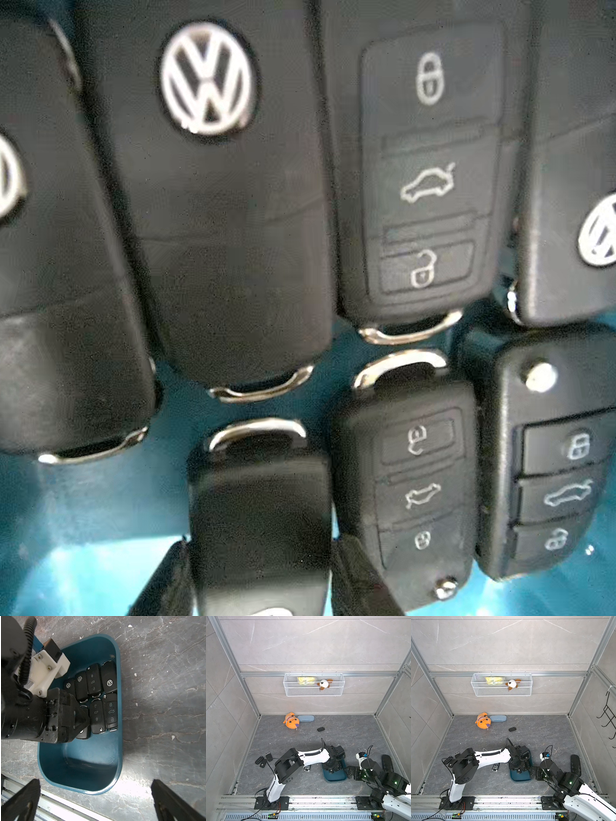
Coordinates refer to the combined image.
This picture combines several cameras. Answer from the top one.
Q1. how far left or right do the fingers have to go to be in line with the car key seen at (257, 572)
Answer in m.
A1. left by 0.001

